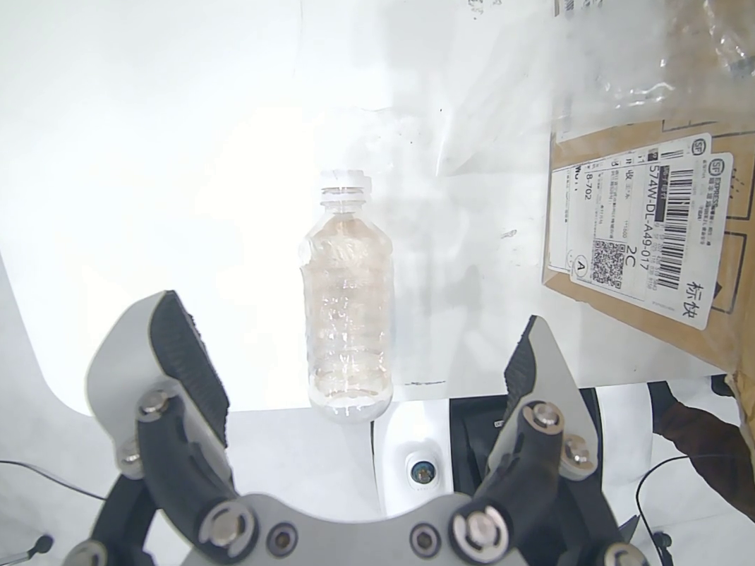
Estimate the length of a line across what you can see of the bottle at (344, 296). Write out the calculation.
Physical size ~ 6.5 cm
Opposite edges: (305, 297), (390, 295)
Apparent size = sqrt((390 - 305)**2 + (297 - 295)**2) = 85 px
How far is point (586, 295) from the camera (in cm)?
22.5
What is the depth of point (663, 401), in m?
0.939
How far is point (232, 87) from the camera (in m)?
0.239
